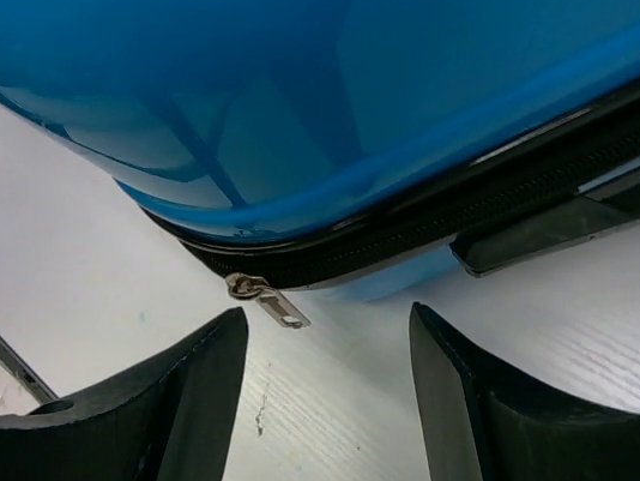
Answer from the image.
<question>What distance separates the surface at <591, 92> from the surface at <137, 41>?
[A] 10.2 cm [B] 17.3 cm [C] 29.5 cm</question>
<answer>[A]</answer>
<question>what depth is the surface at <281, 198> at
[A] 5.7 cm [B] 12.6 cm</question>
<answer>[B]</answer>
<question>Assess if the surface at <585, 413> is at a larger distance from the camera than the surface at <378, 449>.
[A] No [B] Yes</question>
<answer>[A]</answer>
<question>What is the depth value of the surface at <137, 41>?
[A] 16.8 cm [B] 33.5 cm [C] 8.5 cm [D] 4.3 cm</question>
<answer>[C]</answer>
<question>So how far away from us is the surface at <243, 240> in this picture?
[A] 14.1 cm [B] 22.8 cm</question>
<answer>[A]</answer>
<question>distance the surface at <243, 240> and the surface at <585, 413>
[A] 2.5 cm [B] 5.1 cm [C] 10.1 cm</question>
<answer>[C]</answer>
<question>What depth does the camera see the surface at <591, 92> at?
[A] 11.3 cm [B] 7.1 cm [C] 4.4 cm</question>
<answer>[A]</answer>
